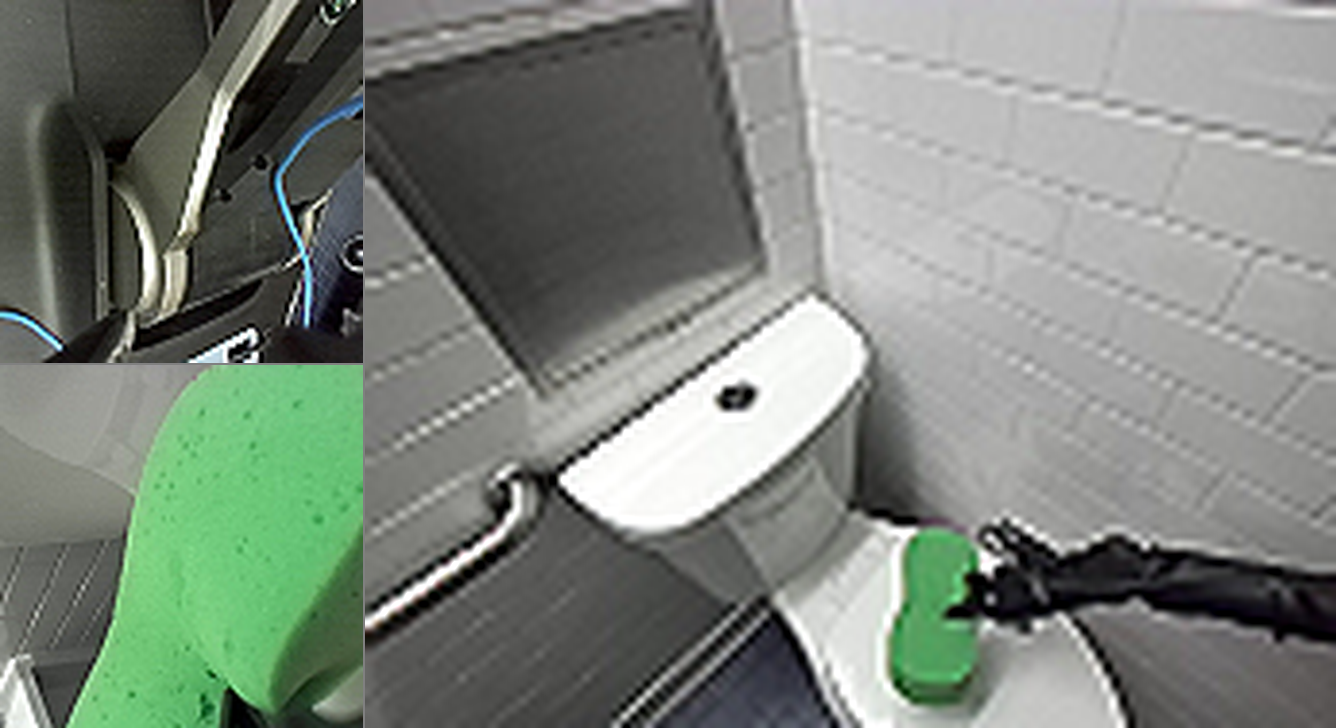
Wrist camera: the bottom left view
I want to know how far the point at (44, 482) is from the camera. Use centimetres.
~36.1 cm

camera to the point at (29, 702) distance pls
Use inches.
~30.3 in

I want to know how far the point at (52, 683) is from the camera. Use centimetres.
~92.7 cm

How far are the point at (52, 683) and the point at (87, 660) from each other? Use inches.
~4.3 in

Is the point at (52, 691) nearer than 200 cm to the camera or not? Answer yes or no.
Yes

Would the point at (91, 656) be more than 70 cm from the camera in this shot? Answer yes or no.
Yes

